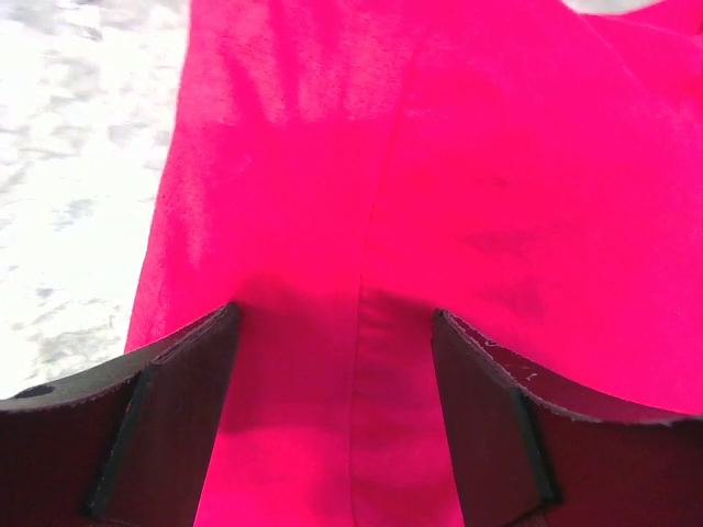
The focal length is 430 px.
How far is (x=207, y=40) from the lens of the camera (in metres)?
0.148

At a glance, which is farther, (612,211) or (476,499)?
(612,211)

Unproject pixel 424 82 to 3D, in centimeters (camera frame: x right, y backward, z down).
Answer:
(2.7, -15.3, -6.6)

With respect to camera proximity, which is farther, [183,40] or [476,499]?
[183,40]

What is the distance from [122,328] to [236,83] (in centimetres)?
9.6

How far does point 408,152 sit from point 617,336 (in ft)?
0.345

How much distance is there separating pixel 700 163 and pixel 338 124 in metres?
0.137

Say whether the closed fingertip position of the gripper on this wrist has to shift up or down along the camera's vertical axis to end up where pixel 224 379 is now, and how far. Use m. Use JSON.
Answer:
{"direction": "down", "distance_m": 0.018}

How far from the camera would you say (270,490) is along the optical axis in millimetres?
153

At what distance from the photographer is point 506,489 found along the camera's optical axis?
7.8 centimetres

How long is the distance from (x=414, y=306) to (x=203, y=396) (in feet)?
0.250

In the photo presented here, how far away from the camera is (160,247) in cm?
14.9

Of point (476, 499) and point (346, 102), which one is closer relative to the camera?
point (476, 499)

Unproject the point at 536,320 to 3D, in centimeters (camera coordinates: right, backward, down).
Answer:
(6.9, -15.9, 2.0)

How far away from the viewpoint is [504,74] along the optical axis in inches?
6.09

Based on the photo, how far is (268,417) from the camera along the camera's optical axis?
15.3cm

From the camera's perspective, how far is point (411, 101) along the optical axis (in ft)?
0.504

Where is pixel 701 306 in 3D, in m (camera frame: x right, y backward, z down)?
(0.134, -0.162, 0.015)

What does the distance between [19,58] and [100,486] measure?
15.0cm

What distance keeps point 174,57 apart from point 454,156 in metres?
0.105

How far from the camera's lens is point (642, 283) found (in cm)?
16.1

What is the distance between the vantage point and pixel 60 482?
0.207 ft

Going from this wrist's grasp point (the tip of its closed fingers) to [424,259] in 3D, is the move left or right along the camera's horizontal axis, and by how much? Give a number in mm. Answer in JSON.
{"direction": "right", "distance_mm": 33}

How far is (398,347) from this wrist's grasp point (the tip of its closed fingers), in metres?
0.026

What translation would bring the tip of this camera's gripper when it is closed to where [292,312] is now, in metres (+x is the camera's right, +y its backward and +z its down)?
(-0.014, -0.002, -0.001)
